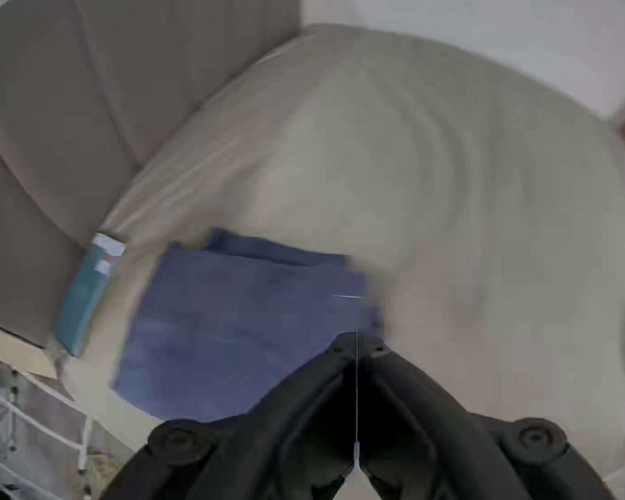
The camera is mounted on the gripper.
Of the spot at pixel <178, 171> and the spot at pixel <207, 79>, which one is farther from the camera?
the spot at pixel <207, 79>

Along the viewing direction, how far away is the spot at pixel <339, 155>? Measure in centimeters. No need to be exact.
35 cm

Please report the distance between the lens and the spot at pixel <468, 336>. Measure in centimeters. No need to be exact.
23 cm

Give me the depth of the spot at pixel <228, 238>. Measure in centimeters. No need to be exact.
29 cm

Farther one, the spot at pixel <182, 201> or the spot at pixel <154, 388>?
the spot at pixel <182, 201>

In the actual world, the spot at pixel <207, 79> is how far from the spot at pixel <178, 171>? Measure in centimeters. No need to be exact.
23 cm

